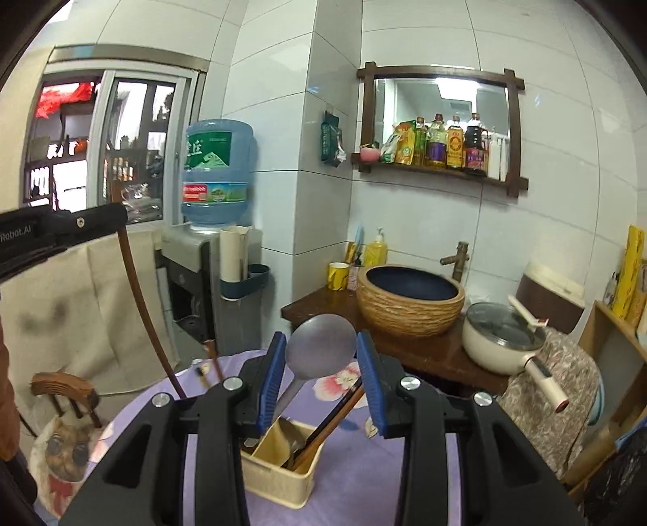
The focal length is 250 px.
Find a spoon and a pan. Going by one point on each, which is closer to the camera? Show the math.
Spoon: pixel (320, 347), depth ≈ 12.4 cm
Pan: pixel (502, 338), depth ≈ 50.6 cm
Compare the depths: 12.4 < 50.6
Closer: spoon
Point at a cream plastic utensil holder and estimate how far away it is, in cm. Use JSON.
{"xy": [297, 482], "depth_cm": 19.6}
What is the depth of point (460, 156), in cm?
75.8
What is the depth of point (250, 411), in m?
0.066
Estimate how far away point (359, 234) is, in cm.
113.3
